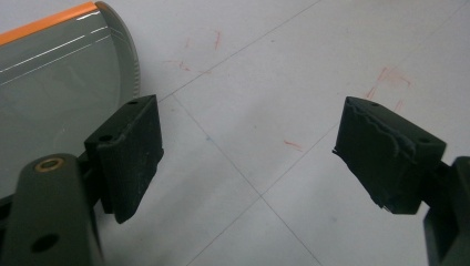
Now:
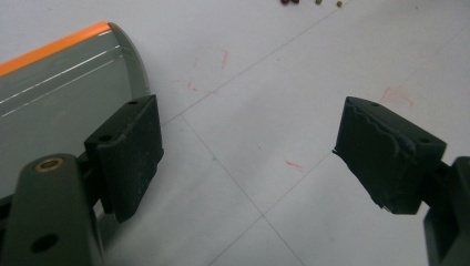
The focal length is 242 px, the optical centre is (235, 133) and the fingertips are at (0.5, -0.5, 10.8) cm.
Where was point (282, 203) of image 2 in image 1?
[280, 183]
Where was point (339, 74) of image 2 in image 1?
[335, 55]
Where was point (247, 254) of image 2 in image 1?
[245, 236]
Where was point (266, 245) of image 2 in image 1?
[265, 226]
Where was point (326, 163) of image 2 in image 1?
[325, 142]
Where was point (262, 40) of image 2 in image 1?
[255, 22]
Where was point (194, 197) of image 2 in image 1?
[187, 178]
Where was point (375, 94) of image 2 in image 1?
[372, 74]
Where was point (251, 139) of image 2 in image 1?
[246, 118]
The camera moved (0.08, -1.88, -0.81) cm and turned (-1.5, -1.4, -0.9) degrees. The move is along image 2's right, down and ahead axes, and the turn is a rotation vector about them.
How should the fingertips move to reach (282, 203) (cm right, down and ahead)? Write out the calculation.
In image 1: (280, 183)
Lens distortion: small
Without the rotation = (280, 183) rotated by (1.5, 1.4, 0.9) degrees = (285, 177)
Shift in y = 177 - 203 = -26 px
Pixels from centre = 177 - 133 = 44 px
Depth = (focal length · move down - pixels from centre · move ahead) / shift = (242 · (-1.88) - 44 · (-0.81)) / (-26) = (-454.96 - (-35.64)) / (-26) = -419.32 / (-26) = 16.1 cm
Right of the camera = (x - centre x) · depth / focal length = (282 - 235) · 16.1 / 242 = 3.1 cm
Down from the camera = (y - centre y) · depth / focal length = (203 - 133) · 16.1 / 242 = 4.7 cm
Offset = (right, down, depth) - fingertips = (3.1, 4.7, 16.1) - (0.5, -0.5, 10.8) = (2.6, 5.2, 5.3) cm
Is that point where the fingertips would close? no
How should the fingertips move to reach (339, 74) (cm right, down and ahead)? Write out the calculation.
In image 1: (335, 55)
Lens distortion: small
Without the rotation = (335, 55) rotated by (1.5, 1.4, 0.9) degrees = (344, 49)
Shift in y = 49 - 74 = -25 px
Pixels from centre = 49 - 133 = -84 px
Depth = (focal length · move down - pixels from centre · move ahead) / shift = (242 · (-1.88) - (-84) · (-0.81)) / (-25) = (-454.96 - 68.04) / (-25) = -523 / (-25) = 20.9 cm
Right of the camera = (x - centre x) · depth / focal length = (339 - 235) · 20.9 / 242 = 9.0 cm
Down from the camera = (y - centre y) · depth / focal length = (74 - 133) · 20.9 / 242 = -5.1 cm
Offset = (right, down, depth) - fingertips = (9.0, -5.1, 20.9) - (0.5, -0.5, 10.8) = (8.5, -4.6, 10.1) cm
Is that point where the fingertips would close? no
